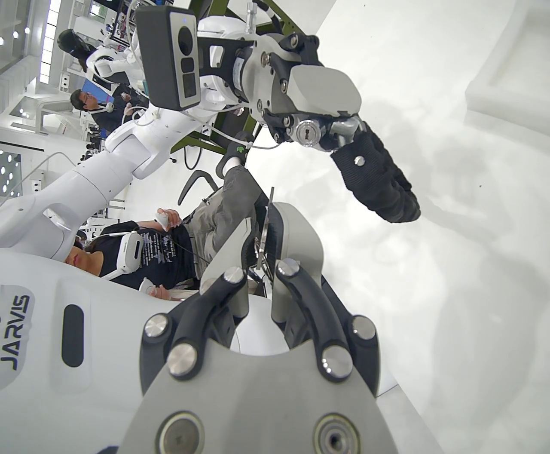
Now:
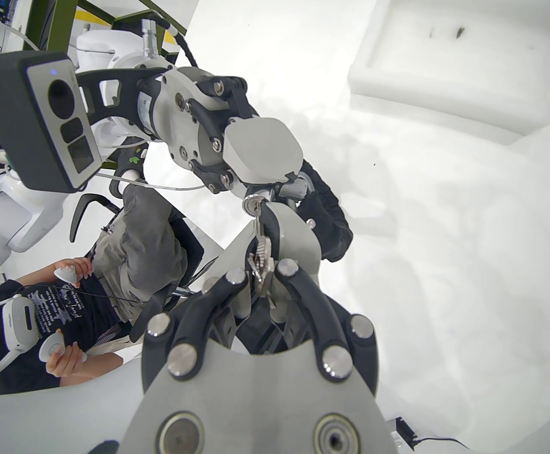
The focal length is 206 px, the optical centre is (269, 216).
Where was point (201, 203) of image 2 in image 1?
[287, 193]
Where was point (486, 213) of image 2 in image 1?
out of view
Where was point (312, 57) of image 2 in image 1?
[430, 70]
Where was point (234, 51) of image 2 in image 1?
[351, 61]
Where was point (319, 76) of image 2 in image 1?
[435, 88]
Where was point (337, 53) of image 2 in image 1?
[459, 67]
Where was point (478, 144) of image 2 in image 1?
out of view
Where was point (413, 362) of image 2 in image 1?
[465, 414]
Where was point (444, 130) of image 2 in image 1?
out of view
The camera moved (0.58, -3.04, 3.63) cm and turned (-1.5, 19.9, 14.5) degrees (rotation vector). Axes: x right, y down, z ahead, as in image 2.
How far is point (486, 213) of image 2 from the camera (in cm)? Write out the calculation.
Match in image 1: out of view, so can't triangulate
Estimated depth ≈ 26.6 cm
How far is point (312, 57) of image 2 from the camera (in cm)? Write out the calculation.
Match in image 1: (430, 70)
Lens distortion: too large to triangulate
Estimated depth ≈ 35.9 cm
